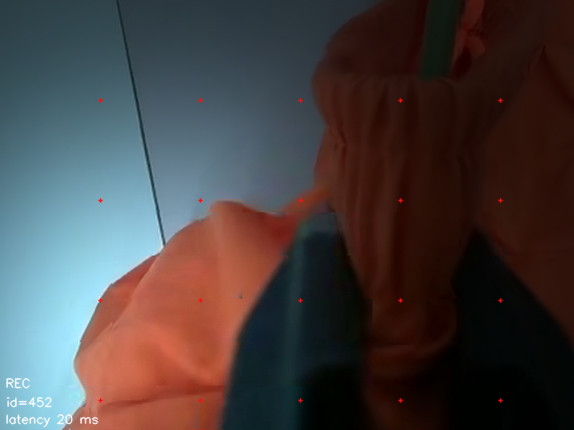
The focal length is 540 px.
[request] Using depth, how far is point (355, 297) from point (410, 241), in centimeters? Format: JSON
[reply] {"answer_cm": 0.9}
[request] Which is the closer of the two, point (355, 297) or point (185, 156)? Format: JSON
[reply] {"answer": "point (355, 297)"}
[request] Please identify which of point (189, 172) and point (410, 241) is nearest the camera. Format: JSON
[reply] {"answer": "point (410, 241)"}
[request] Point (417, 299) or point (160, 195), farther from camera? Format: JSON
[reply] {"answer": "point (160, 195)"}
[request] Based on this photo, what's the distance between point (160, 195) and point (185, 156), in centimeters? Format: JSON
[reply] {"answer_cm": 2.8}
